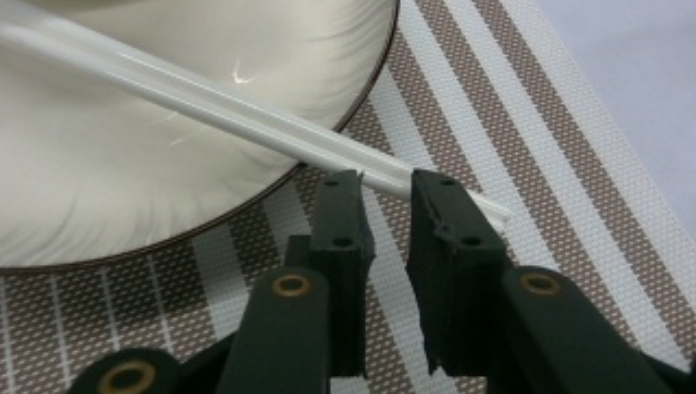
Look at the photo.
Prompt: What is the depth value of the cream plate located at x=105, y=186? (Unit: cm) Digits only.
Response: 13.1

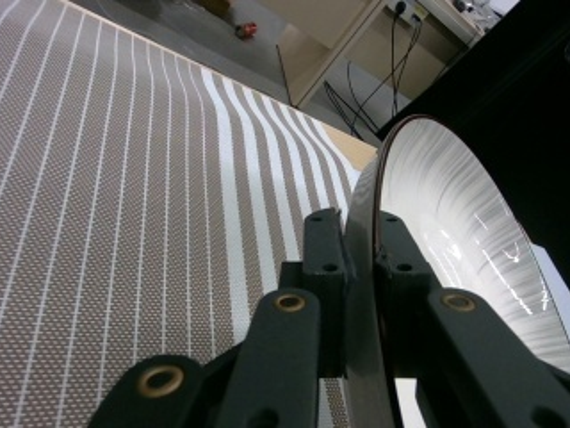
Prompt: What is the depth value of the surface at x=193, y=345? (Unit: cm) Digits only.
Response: 19.6

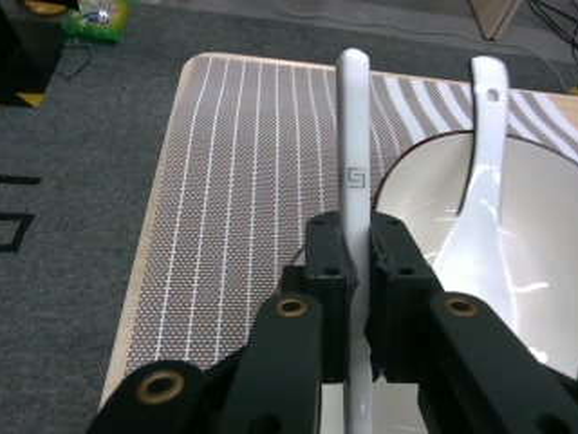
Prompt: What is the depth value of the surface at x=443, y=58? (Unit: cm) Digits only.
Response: 144.1

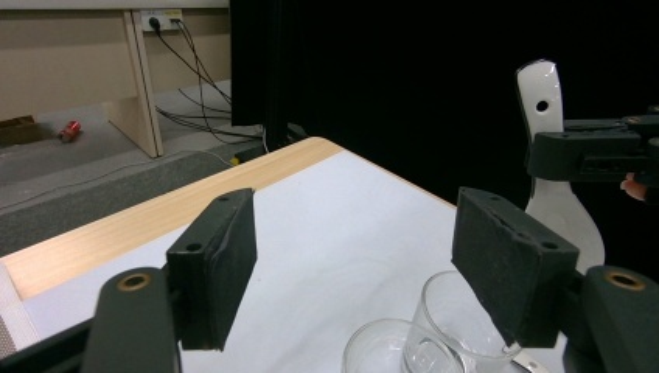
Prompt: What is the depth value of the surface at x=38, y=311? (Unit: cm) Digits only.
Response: 28.8

